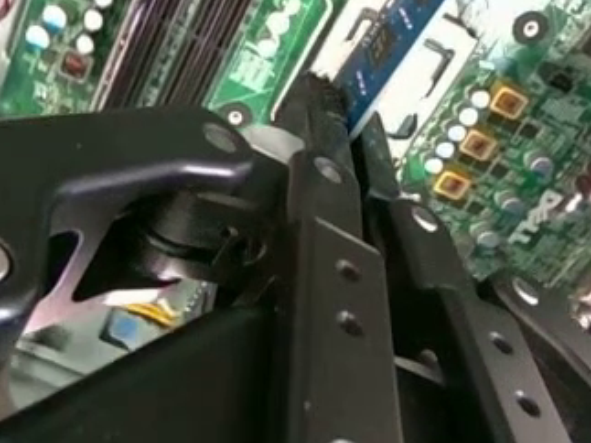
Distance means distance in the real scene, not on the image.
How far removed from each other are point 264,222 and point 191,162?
0.02 meters

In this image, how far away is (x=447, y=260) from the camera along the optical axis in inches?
4.81

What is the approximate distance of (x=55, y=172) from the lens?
91mm

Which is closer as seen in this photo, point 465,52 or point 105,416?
point 105,416

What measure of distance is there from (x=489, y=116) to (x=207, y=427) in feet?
0.69

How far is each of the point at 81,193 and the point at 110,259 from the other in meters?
0.02

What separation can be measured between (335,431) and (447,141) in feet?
0.67

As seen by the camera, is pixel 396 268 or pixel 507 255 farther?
pixel 507 255

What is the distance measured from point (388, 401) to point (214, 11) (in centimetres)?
18.3

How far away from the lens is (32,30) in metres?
0.24

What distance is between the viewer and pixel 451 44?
0.790ft

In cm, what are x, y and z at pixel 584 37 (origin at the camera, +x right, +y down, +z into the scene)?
(9.8, -6.2, 24.5)

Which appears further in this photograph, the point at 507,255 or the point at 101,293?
the point at 507,255

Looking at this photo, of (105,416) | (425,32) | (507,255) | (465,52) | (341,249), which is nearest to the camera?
(105,416)

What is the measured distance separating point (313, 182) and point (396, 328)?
1.05 inches

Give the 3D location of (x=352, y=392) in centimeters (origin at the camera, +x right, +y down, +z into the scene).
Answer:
(0.6, 1.8, 7.7)

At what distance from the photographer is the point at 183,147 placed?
0.360ft

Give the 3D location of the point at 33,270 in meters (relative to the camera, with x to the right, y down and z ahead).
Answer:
(-0.028, 0.005, 0.076)

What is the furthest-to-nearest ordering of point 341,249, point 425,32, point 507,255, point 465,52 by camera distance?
point 507,255 > point 465,52 > point 425,32 > point 341,249

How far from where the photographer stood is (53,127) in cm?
9.9

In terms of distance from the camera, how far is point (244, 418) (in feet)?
0.25

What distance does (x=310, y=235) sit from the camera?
3.99 inches

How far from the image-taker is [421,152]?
26.7 centimetres
